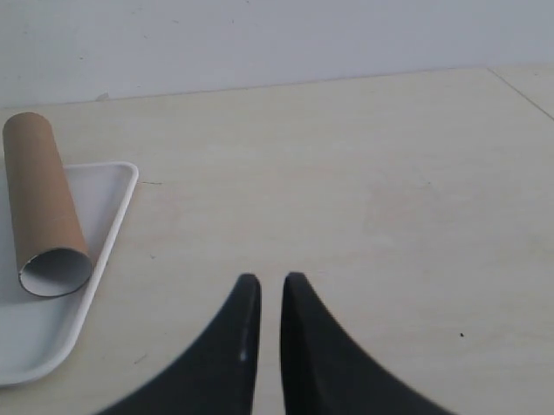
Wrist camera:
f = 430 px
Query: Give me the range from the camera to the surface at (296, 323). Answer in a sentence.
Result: It's roughly 91 mm from the lens.
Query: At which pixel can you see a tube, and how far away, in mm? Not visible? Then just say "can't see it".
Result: (41, 203), 370 mm
